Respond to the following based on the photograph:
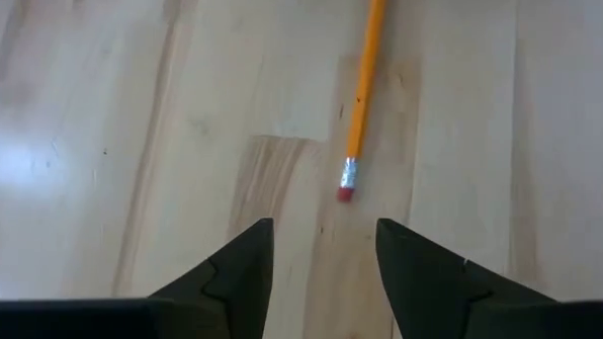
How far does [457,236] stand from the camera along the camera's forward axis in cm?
15.5

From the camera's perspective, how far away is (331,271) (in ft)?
0.519

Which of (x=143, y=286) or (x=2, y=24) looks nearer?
(x=143, y=286)

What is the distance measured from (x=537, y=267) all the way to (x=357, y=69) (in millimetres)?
129

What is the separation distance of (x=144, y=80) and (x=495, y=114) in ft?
0.636

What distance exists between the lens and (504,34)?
17.3 centimetres

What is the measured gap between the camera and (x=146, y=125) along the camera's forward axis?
0.609 ft

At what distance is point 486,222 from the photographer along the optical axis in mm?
155

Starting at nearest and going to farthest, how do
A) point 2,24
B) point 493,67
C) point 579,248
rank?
point 579,248, point 493,67, point 2,24

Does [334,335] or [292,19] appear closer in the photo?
[334,335]

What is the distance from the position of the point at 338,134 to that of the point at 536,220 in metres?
0.102

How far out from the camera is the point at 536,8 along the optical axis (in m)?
0.173

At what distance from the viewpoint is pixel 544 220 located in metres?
0.152

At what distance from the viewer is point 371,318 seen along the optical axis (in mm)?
152

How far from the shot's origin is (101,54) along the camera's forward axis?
20.0cm

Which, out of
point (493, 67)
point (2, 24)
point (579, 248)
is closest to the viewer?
point (579, 248)

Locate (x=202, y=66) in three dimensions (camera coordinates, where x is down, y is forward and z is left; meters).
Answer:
(-0.060, 0.190, 0.057)

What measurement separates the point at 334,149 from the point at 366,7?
0.085 m

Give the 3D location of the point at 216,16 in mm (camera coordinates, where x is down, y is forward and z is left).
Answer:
(-92, 196, 51)

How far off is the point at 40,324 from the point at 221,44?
183mm

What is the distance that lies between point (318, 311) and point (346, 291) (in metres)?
0.016

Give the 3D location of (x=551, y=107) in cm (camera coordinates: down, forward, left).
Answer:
(-3.0, 16.3, -12.4)
